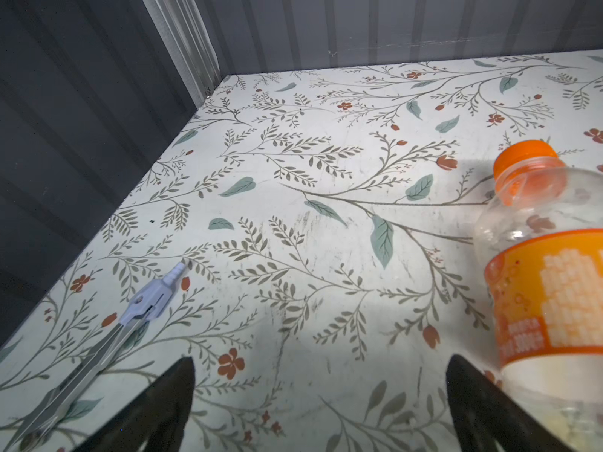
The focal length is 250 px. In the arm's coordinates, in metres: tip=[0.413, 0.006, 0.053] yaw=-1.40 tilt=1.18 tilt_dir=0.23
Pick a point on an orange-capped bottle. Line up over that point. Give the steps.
Orange-capped bottle: at (583, 275)
Going straight down, the gripper lands at: (328, 393)
Error right in the image ≈ 0.095 m
Error up in the image ≈ 0.020 m
Image right, in the arm's axes = (cos(yaw), sin(yaw)) = (cos(-1.40), sin(-1.40)) = (0.170, -0.985)
Image up, in the arm's axes = (-sin(yaw), cos(yaw)) = (0.985, 0.170)
Move = error right × image right + error up × image up = 0.095 × (0.170, -0.985) + 0.020 × (0.985, 0.170) = (0.036, -0.090) m
New position = tip + move = (0.413, 0.006) + (0.036, -0.090) = (0.449, -0.084) m
Length of the move = √(0.036² + (-0.090)²) = 0.097 m
Lined up already (within 0.02 m)? 0.097 ≥ 0.02, so no
